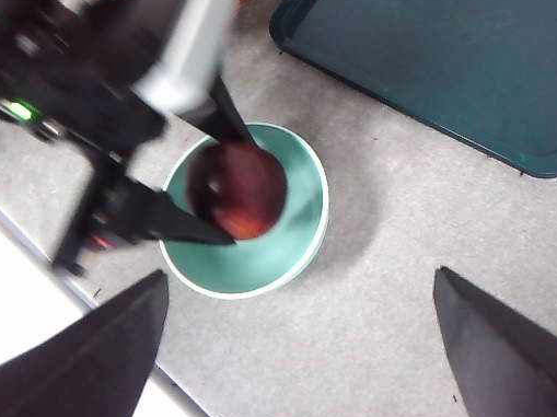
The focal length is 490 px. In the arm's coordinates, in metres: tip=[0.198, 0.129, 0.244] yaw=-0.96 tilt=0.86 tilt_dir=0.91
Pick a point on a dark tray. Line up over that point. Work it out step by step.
Dark tray: at (467, 37)
Going straight down, the gripper lands at: (408, 354)
Error right in the image ≈ 0.064 m
Error up in the image ≈ 0.225 m
Image right, in the arm's axes = (cos(yaw), sin(yaw)) = (cos(-0.96), sin(-0.96)) = (0.574, -0.819)
Image up, in the arm's axes = (-sin(yaw), cos(yaw)) = (0.819, 0.574)
Move = error right × image right + error up × image up = 0.064 × (0.574, -0.819) + 0.225 × (0.819, 0.574) = (0.221, 0.077) m
New position = tip + move = (0.198, 0.129) + (0.221, 0.077) = (0.419, 0.206) m
Distance to move = √(0.221² + 0.077²) = 0.234 m
Lined up to begin with (within 0.02 m)? 0.234 ≥ 0.02, so no
